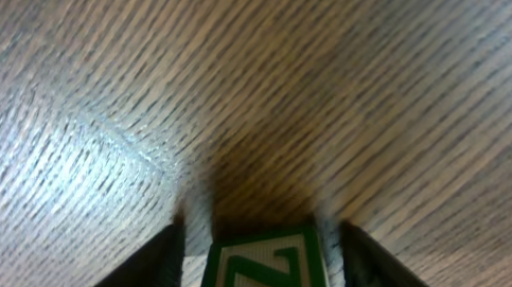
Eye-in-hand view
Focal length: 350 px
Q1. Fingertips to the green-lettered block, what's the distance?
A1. Approximately 1.5 cm

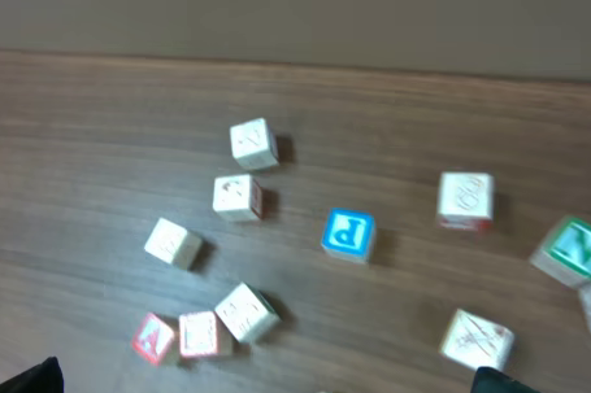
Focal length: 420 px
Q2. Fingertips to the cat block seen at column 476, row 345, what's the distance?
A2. Approximately 20.6 cm

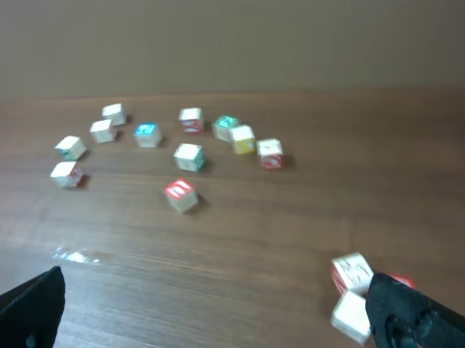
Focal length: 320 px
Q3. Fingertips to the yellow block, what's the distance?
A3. Approximately 40.0 cm

